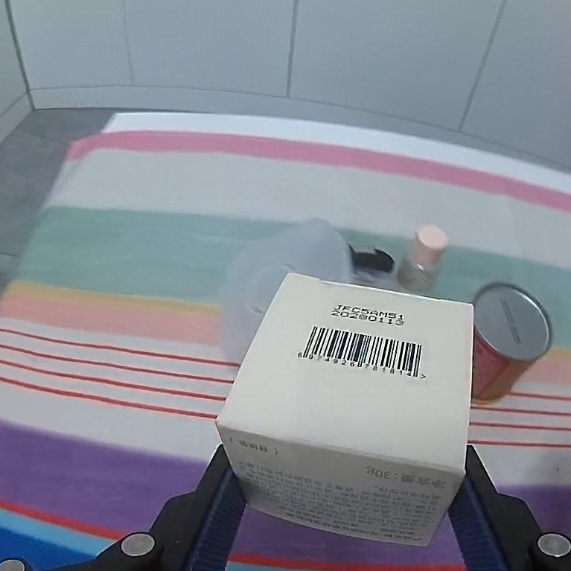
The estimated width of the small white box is 0.049m.
